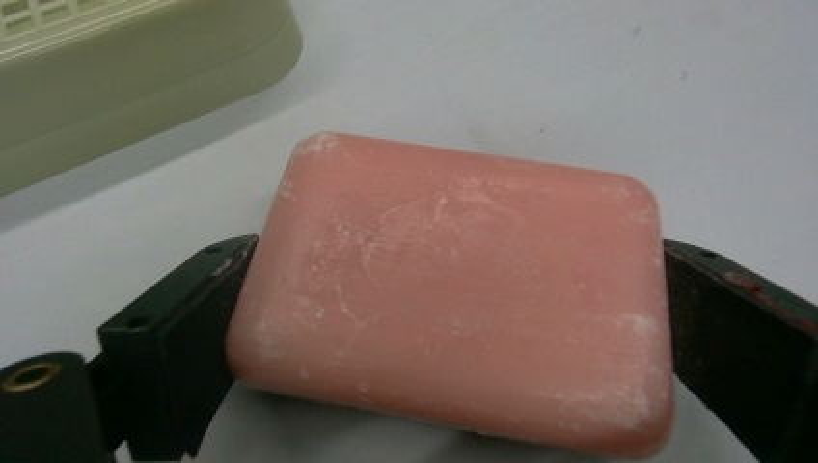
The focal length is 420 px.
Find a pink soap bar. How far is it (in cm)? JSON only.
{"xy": [452, 301], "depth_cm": 6.8}
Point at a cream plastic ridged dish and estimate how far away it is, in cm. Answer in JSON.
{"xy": [120, 66], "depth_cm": 10.3}
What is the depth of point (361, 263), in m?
0.070
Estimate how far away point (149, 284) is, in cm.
10.3
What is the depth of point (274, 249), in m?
0.072
